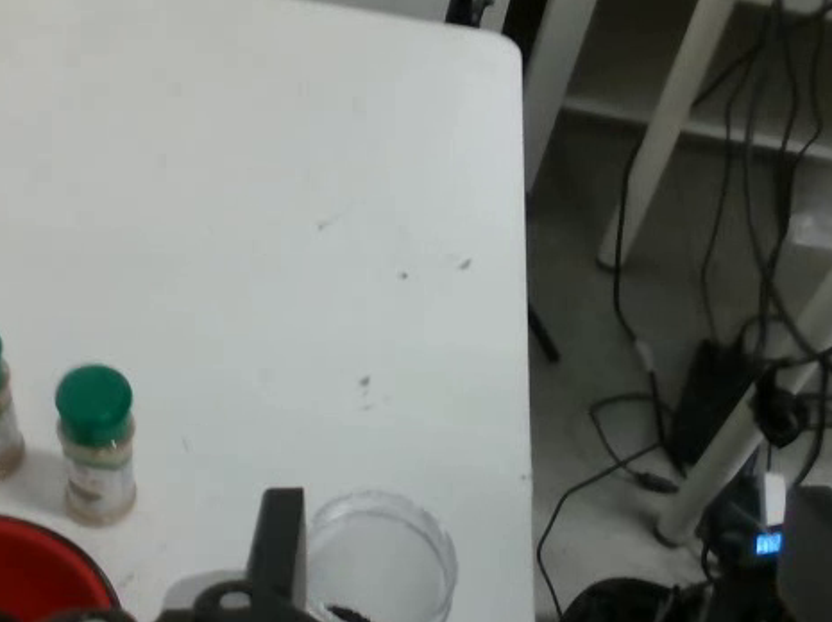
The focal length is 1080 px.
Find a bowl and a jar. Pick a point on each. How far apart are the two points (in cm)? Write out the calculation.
Bowl: pixel (6, 565), depth ~ 53.5 cm
Jar: pixel (93, 395), depth ~ 52.4 cm
Gap across the image ~ 9.5 cm
Depth gap = 53.5 - 52.4 = 1.1 cm
Distance = sqrt(gap across the image**2 + depth gap**2) = sqrt(9.5**2 + 1.1**2) = 9.6 cm
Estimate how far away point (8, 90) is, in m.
0.798
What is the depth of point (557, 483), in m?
1.304
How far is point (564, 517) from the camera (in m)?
1.274
